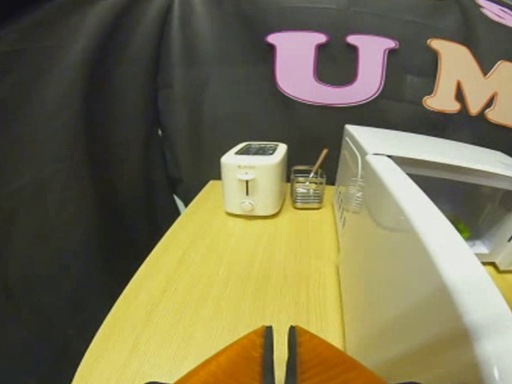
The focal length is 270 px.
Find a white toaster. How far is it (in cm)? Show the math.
Pixel: (253, 163)
Endpoints: (222, 178), (285, 178)
Size in the image = 285 - 222 = 63 px
True size ~ 13.2 cm
Depth = focal length * true size / size in the image = 270 * 13.2 / 63 = 56.6 cm
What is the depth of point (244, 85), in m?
0.61
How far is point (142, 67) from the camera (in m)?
0.51
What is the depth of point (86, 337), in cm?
48.9
